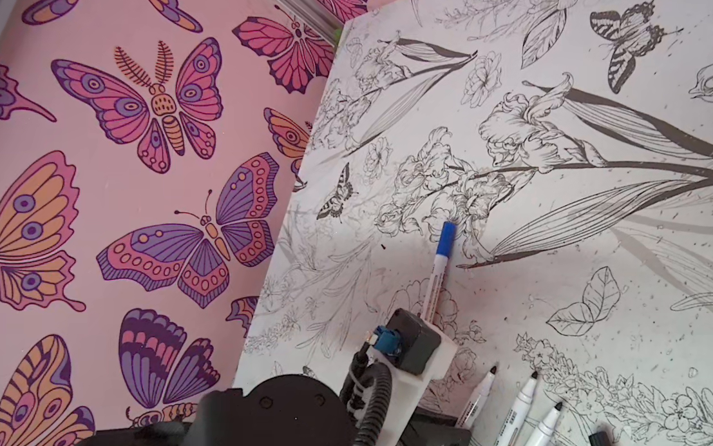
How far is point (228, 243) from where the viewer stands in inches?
30.87

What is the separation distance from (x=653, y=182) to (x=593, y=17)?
0.607ft

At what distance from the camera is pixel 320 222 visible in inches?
26.24

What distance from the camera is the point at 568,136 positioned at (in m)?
0.379

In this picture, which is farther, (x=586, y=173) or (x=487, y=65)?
(x=487, y=65)

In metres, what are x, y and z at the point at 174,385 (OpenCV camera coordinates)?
(-0.276, 0.244, 0.748)

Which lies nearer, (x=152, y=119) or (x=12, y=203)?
(x=12, y=203)

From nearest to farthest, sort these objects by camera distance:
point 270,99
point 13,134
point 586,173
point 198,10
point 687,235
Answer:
point 687,235
point 586,173
point 13,134
point 198,10
point 270,99

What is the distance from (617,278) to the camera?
0.994 feet

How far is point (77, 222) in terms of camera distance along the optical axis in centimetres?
67.7

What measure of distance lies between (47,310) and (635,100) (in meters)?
0.739

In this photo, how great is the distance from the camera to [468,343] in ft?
1.288

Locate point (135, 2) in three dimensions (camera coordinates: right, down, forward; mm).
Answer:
(-292, -283, 706)

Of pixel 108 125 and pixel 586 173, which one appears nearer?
pixel 586 173

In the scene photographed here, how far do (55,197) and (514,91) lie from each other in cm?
59.7

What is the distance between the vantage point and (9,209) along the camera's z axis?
64.1 cm

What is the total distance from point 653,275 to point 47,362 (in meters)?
0.737

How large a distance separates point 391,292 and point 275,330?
24.1cm

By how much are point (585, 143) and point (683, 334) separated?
0.177 meters

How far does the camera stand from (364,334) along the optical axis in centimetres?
51.1

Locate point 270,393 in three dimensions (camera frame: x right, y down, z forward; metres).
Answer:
(-0.042, 0.082, 0.232)

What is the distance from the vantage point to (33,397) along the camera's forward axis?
657 mm

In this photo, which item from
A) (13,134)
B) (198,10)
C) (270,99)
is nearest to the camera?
(13,134)
